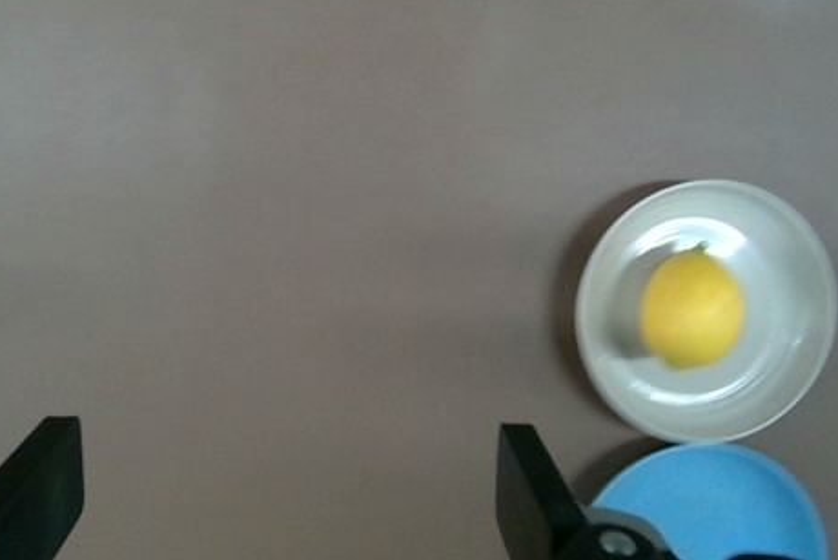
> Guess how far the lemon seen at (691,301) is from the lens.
About 0.479 m from the camera.
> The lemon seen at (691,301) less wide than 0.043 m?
No.
